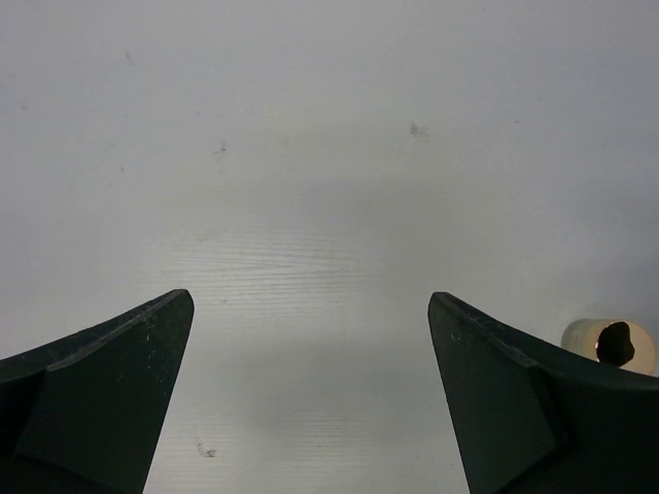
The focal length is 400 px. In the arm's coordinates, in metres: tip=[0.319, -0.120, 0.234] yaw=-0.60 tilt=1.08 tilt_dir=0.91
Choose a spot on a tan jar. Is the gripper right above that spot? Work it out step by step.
Tan jar: at (592, 334)
Spot straight below the gripper: (294, 318)
Offset right in the image ≈ 0.263 m
Offset up in the image ≈ -0.015 m
Image right, in the arm's axes = (cos(yaw), sin(yaw)) = (cos(-0.60), sin(-0.60)) = (0.825, -0.565)
Image up, in the arm's axes = (-sin(yaw), cos(yaw)) = (0.565, 0.825)
Move = offset right × image right + offset up × image up = 0.263 × (0.825, -0.565) + (-0.015) × (0.565, 0.825) = (0.208, -0.161) m
Target = tip + move = (0.319, -0.120) + (0.208, -0.161) = (0.527, -0.281) m
Distance to move = √(0.208² + (-0.161)²) = 0.263 m
Lined up (within 0.02 m)? 0.263 ≥ 0.02, so no
